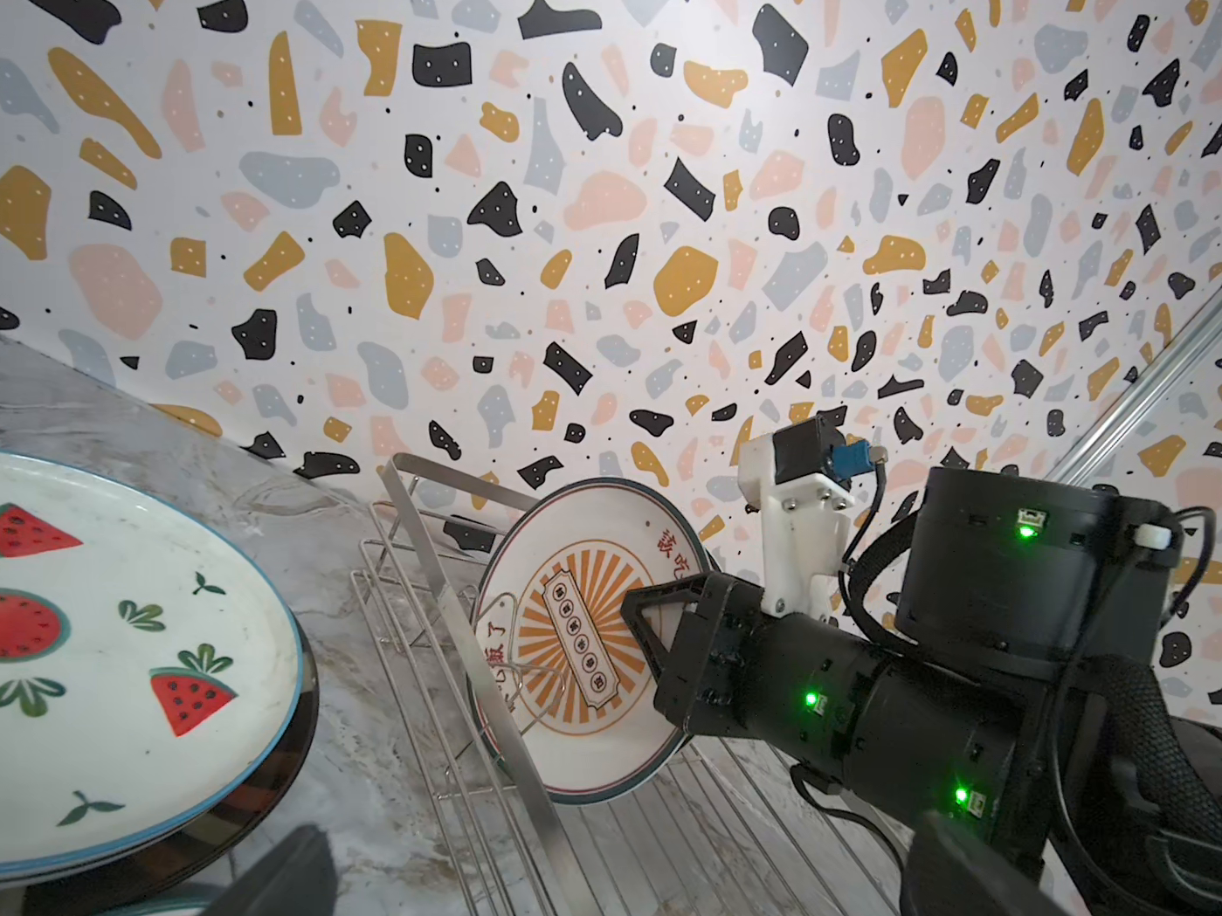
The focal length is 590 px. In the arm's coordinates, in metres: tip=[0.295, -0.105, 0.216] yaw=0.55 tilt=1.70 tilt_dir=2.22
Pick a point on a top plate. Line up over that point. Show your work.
Top plate: pixel (50, 657)
Going straight down, the gripper lands: below the image
Error right in the image ≈ -0.164 m
Error up in the image ≈ 0.143 m
Image right, in the arm's axes = (cos(yaw), sin(yaw)) = (cos(0.55), sin(0.55)) = (0.853, 0.523)
Image up, in the arm's axes = (-sin(yaw), cos(yaw)) = (-0.523, 0.853)
Move = error right × image right + error up × image up = -0.164 × (0.853, 0.523) + 0.143 × (-0.523, 0.853) = (-0.215, 0.036) m
Target = tip + move = (0.295, -0.105) + (-0.215, 0.036) = (0.080, -0.069) m
Length of the move = √((-0.215)² + 0.036²) = 0.218 m
Lined up already (within 0.02 m)? 0.218 ≥ 0.02, so no
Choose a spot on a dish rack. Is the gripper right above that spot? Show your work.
Dish rack: pixel (691, 898)
Going straight down, the gripper lands: below the image
Error right in the image ≈ 0.210 m
Error up in the image ≈ 0.248 m
Image right, in the arm's axes = (cos(yaw), sin(yaw)) = (cos(0.55), sin(0.55)) = (0.853, 0.523)
Image up, in the arm's axes = (-sin(yaw), cos(yaw)) = (-0.523, 0.853)
Move = error right × image right + error up × image up = 0.210 × (0.853, 0.523) + 0.248 × (-0.523, 0.853) = (0.049, 0.321) m
Target = tip + move = (0.295, -0.105) + (0.049, 0.321) = (0.344, 0.216) m
Length of the move = √(0.049² + 0.321²) = 0.325 m
Lined up (within 0.02 m)? 0.325 ≥ 0.02, so no
